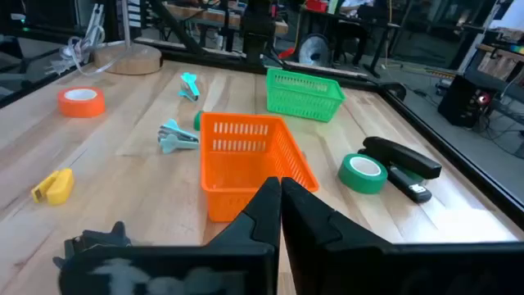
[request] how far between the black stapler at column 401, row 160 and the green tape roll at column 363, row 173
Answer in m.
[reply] 0.073 meters
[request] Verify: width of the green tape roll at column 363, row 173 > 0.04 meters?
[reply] yes
